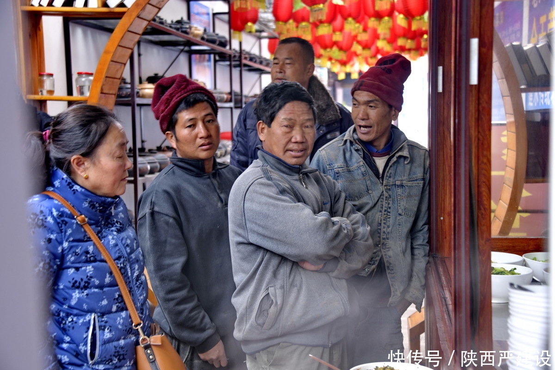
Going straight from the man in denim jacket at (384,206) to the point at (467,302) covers 0.95m.
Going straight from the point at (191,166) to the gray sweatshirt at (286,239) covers 0.56m.
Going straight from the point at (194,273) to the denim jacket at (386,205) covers 0.83m.
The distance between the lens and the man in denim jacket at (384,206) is 3.04m.
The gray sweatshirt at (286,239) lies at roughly 2.46m from the camera.
